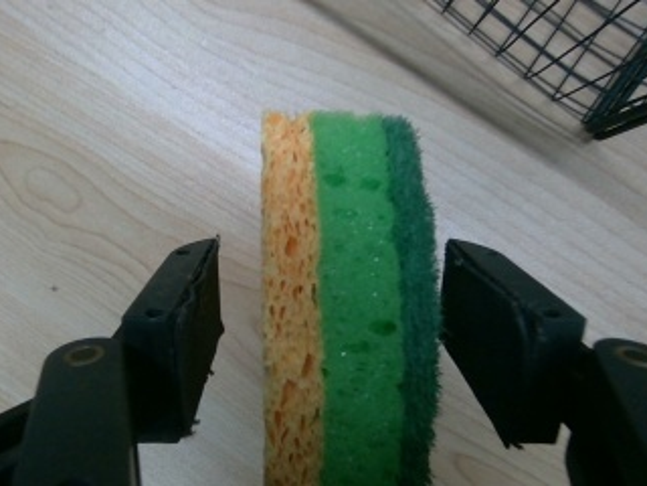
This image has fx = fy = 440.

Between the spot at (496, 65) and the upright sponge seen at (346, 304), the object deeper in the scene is the spot at (496, 65).
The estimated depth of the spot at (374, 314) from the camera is 6.5 cm.
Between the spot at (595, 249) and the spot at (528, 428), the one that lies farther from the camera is the spot at (595, 249).
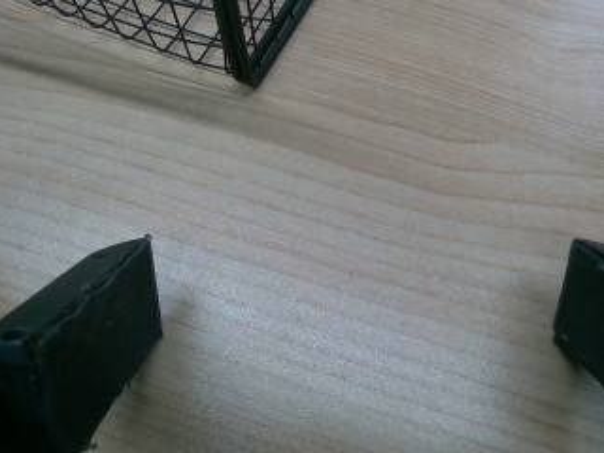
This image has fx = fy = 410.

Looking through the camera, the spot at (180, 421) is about 8.8 cm away.
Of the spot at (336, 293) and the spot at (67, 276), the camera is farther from the spot at (336, 293).
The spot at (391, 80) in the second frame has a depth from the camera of 13.0 cm.
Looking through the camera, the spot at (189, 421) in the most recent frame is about 8.8 cm away.
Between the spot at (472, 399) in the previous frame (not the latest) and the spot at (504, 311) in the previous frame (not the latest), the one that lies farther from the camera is the spot at (472, 399) in the previous frame (not the latest).
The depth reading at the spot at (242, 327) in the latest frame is 9.7 cm.
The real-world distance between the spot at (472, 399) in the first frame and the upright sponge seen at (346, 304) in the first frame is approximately 12.4 cm.
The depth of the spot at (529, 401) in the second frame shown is 8.6 cm.
